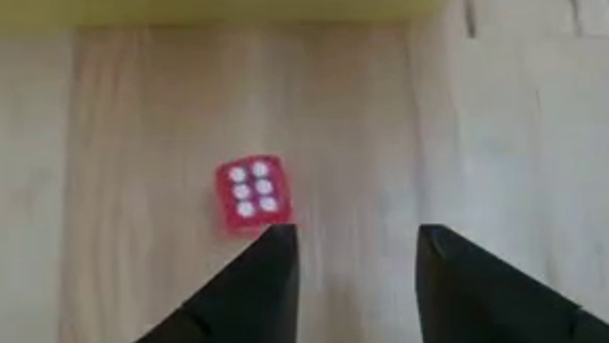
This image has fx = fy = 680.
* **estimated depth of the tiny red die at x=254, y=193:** 13.5 centimetres
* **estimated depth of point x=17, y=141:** 14.8 centimetres
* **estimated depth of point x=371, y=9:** 15.5 centimetres
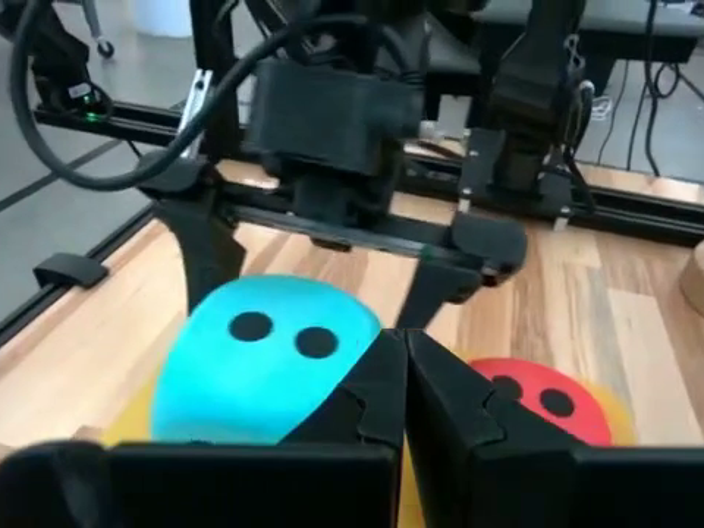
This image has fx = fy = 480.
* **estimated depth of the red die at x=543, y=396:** 23.8 centimetres
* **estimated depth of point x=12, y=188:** 188.0 centimetres
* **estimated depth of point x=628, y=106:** 325.1 centimetres
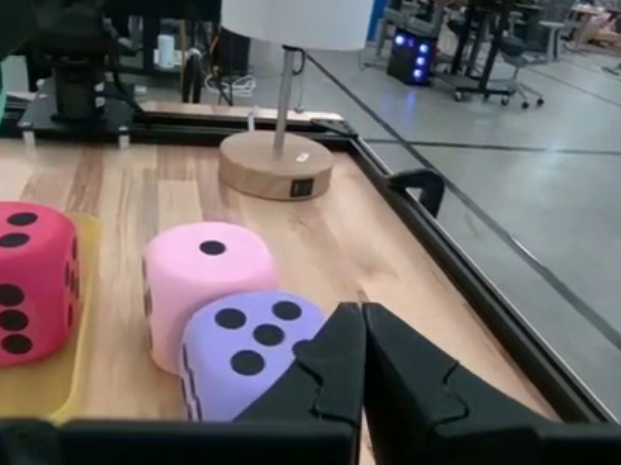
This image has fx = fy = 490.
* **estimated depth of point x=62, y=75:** 58.8 centimetres
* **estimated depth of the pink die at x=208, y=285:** 29.0 centimetres
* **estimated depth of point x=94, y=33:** 55.7 centimetres
